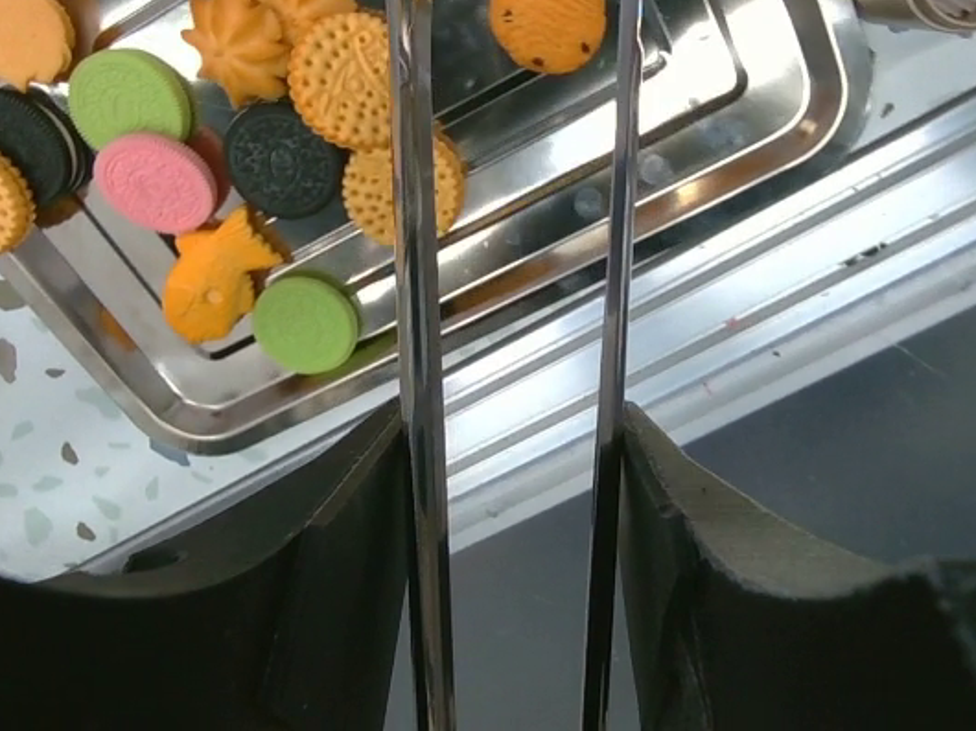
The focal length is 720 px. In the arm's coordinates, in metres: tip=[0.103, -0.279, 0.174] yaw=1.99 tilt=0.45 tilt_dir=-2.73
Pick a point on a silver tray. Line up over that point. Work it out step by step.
Silver tray: at (752, 23)
Going straight down, the gripper lands at: (527, 204)
Error right in the picture: about 0.086 m
Error up in the picture: about 0.073 m
Picture right, in the arm's axes = (cos(yaw), sin(yaw)) = (cos(1.99), sin(1.99)) = (-0.407, 0.913)
Picture up, in the arm's axes = (-sin(yaw), cos(yaw)) = (-0.913, -0.407)
Move = error right * picture right + error up * picture up = 0.086 * (-0.407, 0.913) + 0.073 * (-0.913, -0.407) = (-0.102, 0.049) m
New position = tip + move = (0.103, -0.279) + (-0.102, 0.049) = (0.001, -0.230) m
Length of the move = sqrt((-0.102)^2 + 0.049^2) = 0.113 m
Already lined up (within 0.02 m)? 0.113 >= 0.02, so no
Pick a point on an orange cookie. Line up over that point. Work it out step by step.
Orange cookie: at (11, 26)
Going straight down, the gripper lands at: (527, 204)
Error right in the picture: about -0.183 m
Error up in the picture: about 0.071 m
Picture right, in the arm's axes = (cos(yaw), sin(yaw)) = (cos(1.99), sin(1.99)) = (-0.407, 0.913)
Picture up, in the arm's axes = (-sin(yaw), cos(yaw)) = (-0.913, -0.407)
Move = error right * picture right + error up * picture up = -0.183 * (-0.407, 0.913) + 0.071 * (-0.913, -0.407) = (0.010, -0.196) m
New position = tip + move = (0.103, -0.279) + (0.010, -0.196) = (0.113, -0.475) m
Length of the move = sqrt(0.010^2 + (-0.196)^2) = 0.196 m
Already lined up (within 0.02 m)? 0.196 >= 0.02, so no
